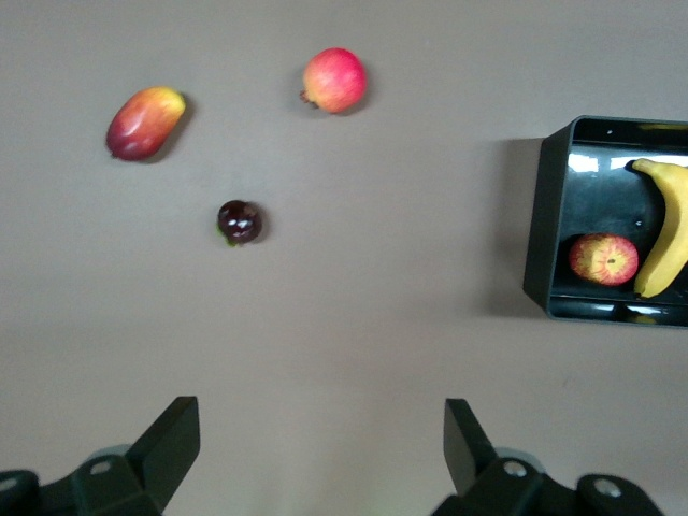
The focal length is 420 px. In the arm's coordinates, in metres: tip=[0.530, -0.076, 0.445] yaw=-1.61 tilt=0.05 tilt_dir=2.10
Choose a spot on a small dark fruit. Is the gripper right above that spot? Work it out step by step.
Small dark fruit: at (240, 223)
Going straight down, the gripper lands at: (352, 270)
Error right in the picture ≈ -0.146 m
Error up in the picture ≈ 0.073 m
Picture right, in the arm's axes = (cos(yaw), sin(yaw)) = (cos(-1.61), sin(-1.61)) = (-0.039, -0.999)
Picture up, in the arm's axes = (-sin(yaw), cos(yaw)) = (0.999, -0.039)
Move = error right · picture right + error up · picture up = -0.146 · (-0.039, -0.999) + 0.073 · (0.999, -0.039) = (0.079, 0.143) m
Goal = tip + move = (0.530, -0.076) + (0.079, 0.143) = (0.609, 0.067) m
Length of the move = √(0.079² + 0.143²) = 0.163 m
Lined up (within 0.02 m)? 0.163 ≥ 0.02, so no
